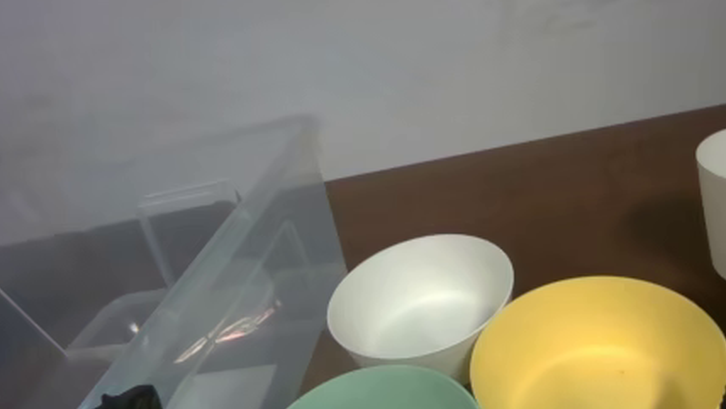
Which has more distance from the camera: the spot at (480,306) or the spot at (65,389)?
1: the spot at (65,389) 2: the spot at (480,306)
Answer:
1
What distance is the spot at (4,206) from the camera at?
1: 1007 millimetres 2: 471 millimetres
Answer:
2
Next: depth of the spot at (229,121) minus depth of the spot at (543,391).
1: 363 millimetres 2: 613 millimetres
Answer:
1
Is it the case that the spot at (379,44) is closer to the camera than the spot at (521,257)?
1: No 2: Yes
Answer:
1
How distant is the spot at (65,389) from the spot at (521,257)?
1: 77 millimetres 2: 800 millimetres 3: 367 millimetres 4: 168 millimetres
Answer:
3
